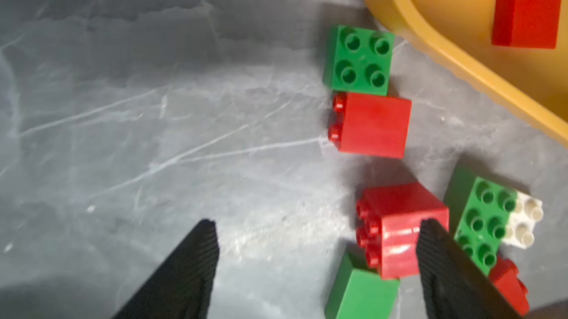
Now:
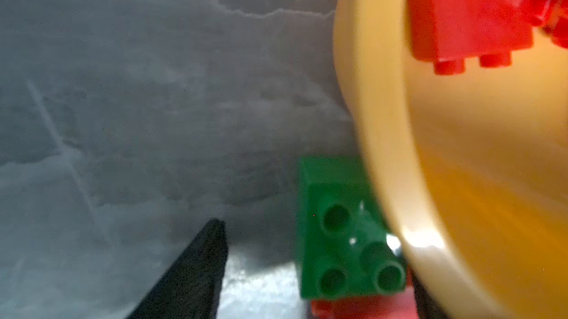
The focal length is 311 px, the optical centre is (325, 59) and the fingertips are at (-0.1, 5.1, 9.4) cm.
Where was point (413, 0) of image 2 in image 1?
out of view
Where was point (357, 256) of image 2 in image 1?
[362, 69]
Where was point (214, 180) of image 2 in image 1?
[282, 33]
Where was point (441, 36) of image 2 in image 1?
out of view
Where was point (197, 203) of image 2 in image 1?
[272, 44]
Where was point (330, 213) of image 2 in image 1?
[351, 41]
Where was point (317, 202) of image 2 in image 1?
[344, 36]
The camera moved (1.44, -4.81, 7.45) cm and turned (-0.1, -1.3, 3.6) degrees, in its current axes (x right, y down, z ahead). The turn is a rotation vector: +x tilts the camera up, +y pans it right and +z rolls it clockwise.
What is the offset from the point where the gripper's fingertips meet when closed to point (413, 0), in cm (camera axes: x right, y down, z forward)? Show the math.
Same point in image 1: out of view, so can't triangulate
Estimated depth ≈ 9.6 cm
Right of the camera = (x - centre x) × depth / focal length = (413 - 325) × 9.6 / 311 = 2.7 cm
Down from the camera = (y - centre y) × depth / focal length = (0 - 59) × 9.6 / 311 = -1.8 cm
From the fingertips = (right, down, depth) - fingertips = (2.7, -1.8, 9.6) - (-0.1, 5.1, 9.4) = (2.8, -6.9, 0.2) cm
Between the fingers? no
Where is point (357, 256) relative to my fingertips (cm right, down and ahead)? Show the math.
Same point in image 1: (362, 69)
Lens distortion: small
With the camera's turn undone = (362, 69) rotated by (0.1, 1.3, -3.6) degrees = (370, 66)
Parallax in y = 66 - 256 = -190 px
Pixels from centre = 66 - 59 = 7 px
Depth = (focal length × move down - pixels from centre × move ahead) / parallax = (311 × (-4.81) - 7 × 7.45) / (-190) = (-1495.91 - 52.15) / (-190) = -1548.06 / (-190) = 8.1 cm
Right of the camera ≈ 0.9 cm
Down from the camera ≈ 4.9 cm
From the fingertips = (right, down, depth) - fingertips = (0.9, 4.9, 8.1) - (-0.1, 5.1, 9.4) = (1.0, -0.2, -1.3) cm
Between the fingers? yes
